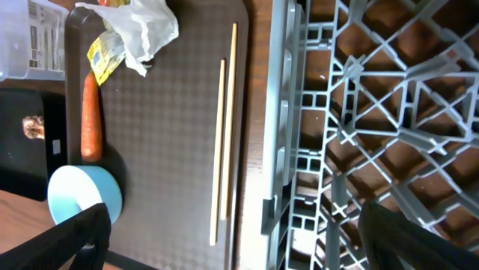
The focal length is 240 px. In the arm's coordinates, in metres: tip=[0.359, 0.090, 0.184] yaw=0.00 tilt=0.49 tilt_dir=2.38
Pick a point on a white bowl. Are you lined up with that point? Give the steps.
White bowl: pixel (82, 199)
Where the gripper would land: (295, 156)
Error right in the picture ≈ -0.353 m
Error up in the picture ≈ -0.106 m
Picture right, in the arm's axes = (cos(yaw), sin(yaw)) = (cos(0.00), sin(0.00)) = (1.000, 0.000)
Picture up, in the arm's axes = (-sin(yaw), cos(yaw)) = (0.000, 1.000)
Move = error right × picture right + error up × picture up = -0.353 × (1.000, 0.000) + (-0.106) × (0.000, 1.000) = (-0.353, -0.106) m
Goal = tip + move = (0.359, 0.090) + (-0.353, -0.106) = (0.006, -0.016) m
Distance to move = √((-0.353)² + (-0.106)²) = 0.369 m
Lined up (within 0.02 m)? 0.369 ≥ 0.02, so no
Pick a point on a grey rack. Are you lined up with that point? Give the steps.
Grey rack: pixel (374, 135)
Where the gripper would land: (295, 156)
Error right in the picture ≈ 0.073 m
Error up in the picture ≈ 0.021 m
Picture right, in the arm's axes = (cos(yaw), sin(yaw)) = (cos(0.00), sin(0.00)) = (1.000, 0.000)
Picture up, in the arm's axes = (-sin(yaw), cos(yaw)) = (0.000, 1.000)
Move = error right × picture right + error up × picture up = 0.073 × (1.000, 0.000) + 0.021 × (0.000, 1.000) = (0.073, 0.021) m
Goal = tip + move = (0.359, 0.090) + (0.073, 0.021) = (0.432, 0.111) m
Distance to move = √(0.073² + 0.021²) = 0.076 m
Lined up (within 0.02 m)? 0.076 ≥ 0.02, so no
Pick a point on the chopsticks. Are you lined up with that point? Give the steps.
Chopsticks: pixel (228, 142)
Where the gripper would land: (295, 156)
Error right in the picture ≈ -0.085 m
Error up in the picture ≈ 0.005 m
Picture right, in the arm's axes = (cos(yaw), sin(yaw)) = (cos(0.00), sin(0.00)) = (1.000, 0.000)
Picture up, in the arm's axes = (-sin(yaw), cos(yaw)) = (0.000, 1.000)
Move = error right × picture right + error up × picture up = -0.085 × (1.000, 0.000) + 0.005 × (0.000, 1.000) = (-0.085, 0.005) m
Goal = tip + move = (0.359, 0.090) + (-0.085, 0.005) = (0.274, 0.095) m
Distance to move = √((-0.085)² + 0.005²) = 0.085 m
Lined up (within 0.02 m)? 0.085 ≥ 0.02, so no
